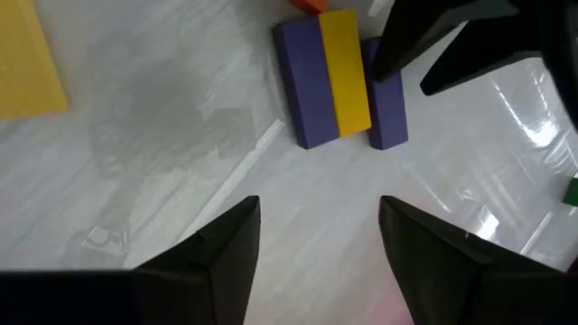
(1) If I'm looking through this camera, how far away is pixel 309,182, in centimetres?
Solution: 20.8 cm
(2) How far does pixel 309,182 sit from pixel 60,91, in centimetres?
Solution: 14.9 cm
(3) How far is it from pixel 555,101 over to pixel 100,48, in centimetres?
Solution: 40.0 cm
